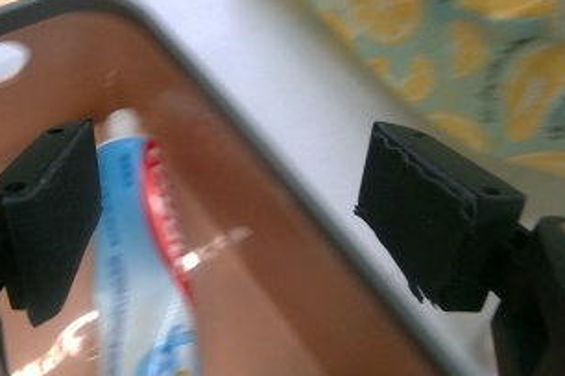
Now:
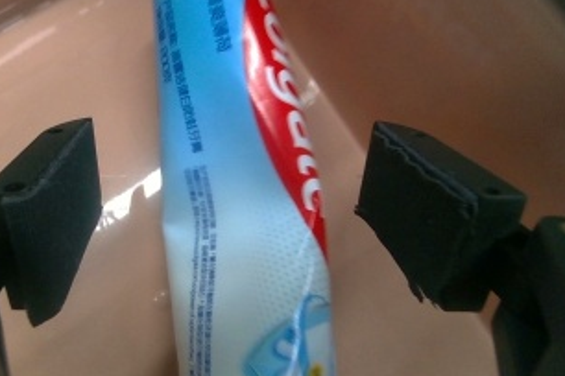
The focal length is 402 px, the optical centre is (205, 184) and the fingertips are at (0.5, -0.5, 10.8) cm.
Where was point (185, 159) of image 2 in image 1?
[108, 251]
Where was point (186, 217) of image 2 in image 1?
[106, 289]
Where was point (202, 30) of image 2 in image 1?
[118, 175]
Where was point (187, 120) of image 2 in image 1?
[108, 227]
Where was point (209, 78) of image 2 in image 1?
[121, 202]
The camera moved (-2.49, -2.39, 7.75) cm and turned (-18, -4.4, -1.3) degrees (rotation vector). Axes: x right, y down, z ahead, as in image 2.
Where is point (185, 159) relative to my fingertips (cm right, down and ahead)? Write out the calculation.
Same point in image 1: (108, 251)
Lens distortion: small
Without the rotation = (108, 251) rotated by (18, 4.4, 1.3) degrees = (140, 122)
Disparity in x = 140 - 185 = -45 px
Pixels from centre = 140 - 205 = -65 px
Depth = (focal length * move right - pixels from centre * move ahead) / disparity = (402 * (-2.49) - (-65) * 7.75) / (-45) = (-1000.98 - (-503.75)) / (-45) = -497.23 / (-45) = 11.0 cm
Right of the camera = (x - centre x) * depth / focal length = (185 - 205) * 11.0 / 402 = -0.5 cm
Down from the camera = (y - centre y) * depth / focal length = (159 - 184) * 11.0 / 402 = -0.7 cm
Offset = (right, down, depth) - fingertips = (-0.5, -0.7, 11.0) - (0.5, -0.5, 10.8) = (-1.0, -0.2, 0.2) cm
Between the fingers? yes
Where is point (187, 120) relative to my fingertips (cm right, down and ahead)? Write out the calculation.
Same point in image 1: (108, 227)
Lens distortion: small
Without the rotation = (108, 227) rotated by (18, 4.4, 1.3) degrees = (140, 98)
Disparity in x = 140 - 187 = -47 px
Pixels from centre = 140 - 205 = -65 px
Depth = (focal length * move right - pixels from centre * move ahead) / disparity = (402 * (-2.49) - (-65) * 7.75) / (-47) = (-1000.98 - (-503.75)) / (-47) = -497.23 / (-47) = 10.6 cm
Right of the camera = (x - centre x) * depth / focal length = (187 - 205) * 10.6 / 402 = -0.5 cm
Down from the camera = (y - centre y) * depth / focal length = (120 - 184) * 10.6 / 402 = -1.7 cm
Offset = (right, down, depth) - fingertips = (-0.5, -1.7, 10.6) - (0.5, -0.5, 10.8) = (-1.0, -1.2, -0.2) cm
Between the fingers? maybe
